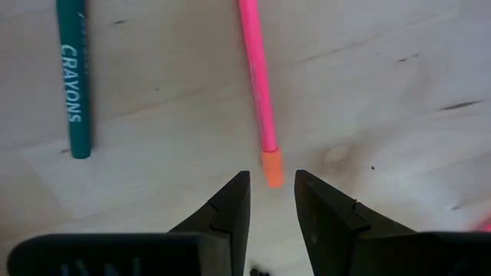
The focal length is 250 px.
the teal crayon lateral side relative to the gripper = Left
wrist cam up-down from the gripper's centerline to the pink pencil = Up 4.4 cm
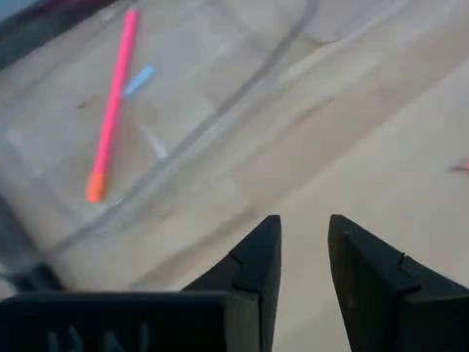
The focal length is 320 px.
the pink pen @ (111, 98) lateral side relative to the gripper = Left
wrist cam up-down from the gripper's centerline to the pink pen @ (111, 98) = Up 2.7 cm
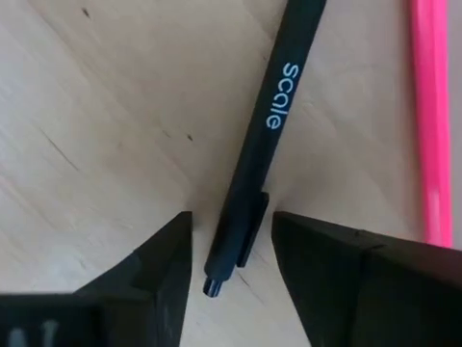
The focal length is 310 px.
the pink pencil lateral side relative to the gripper = Right
wrist cam up-down from the gripper's centerline to the pink pencil = Up 4.0 cm
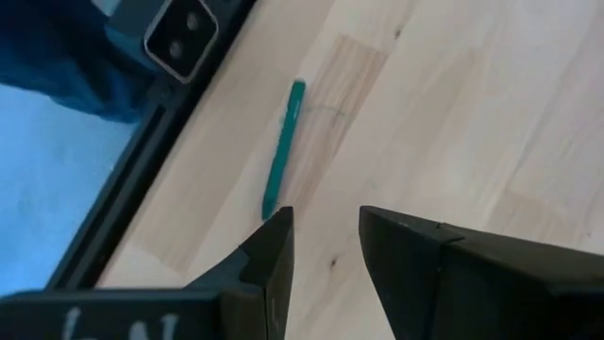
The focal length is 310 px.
the black frame rail @ (142, 189) lateral side relative to the gripper = Left
